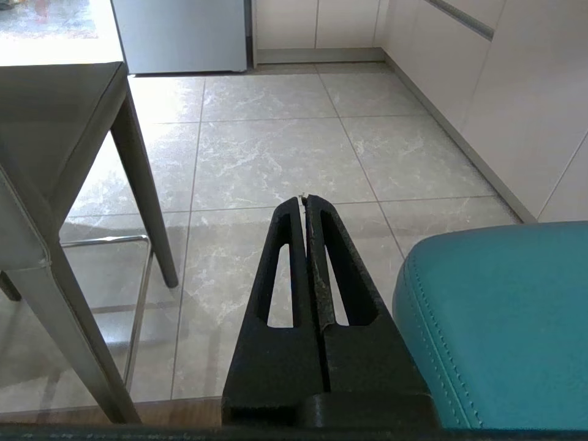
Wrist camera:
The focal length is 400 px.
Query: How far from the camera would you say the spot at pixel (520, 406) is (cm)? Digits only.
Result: 19.6
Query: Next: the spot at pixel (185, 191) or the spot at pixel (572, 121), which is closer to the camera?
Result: spot at pixel (572, 121)
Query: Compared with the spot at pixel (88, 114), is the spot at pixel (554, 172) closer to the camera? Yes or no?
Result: no
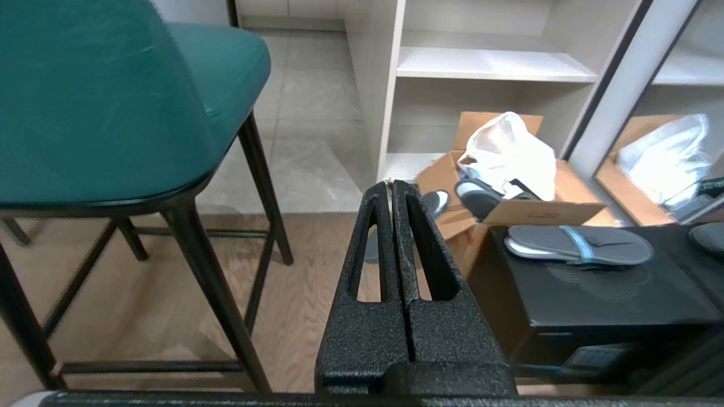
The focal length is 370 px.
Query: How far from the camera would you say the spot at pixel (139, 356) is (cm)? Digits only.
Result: 78.3
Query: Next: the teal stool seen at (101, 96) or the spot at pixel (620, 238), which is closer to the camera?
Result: teal stool seen at (101, 96)
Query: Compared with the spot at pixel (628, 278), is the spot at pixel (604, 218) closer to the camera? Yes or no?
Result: no
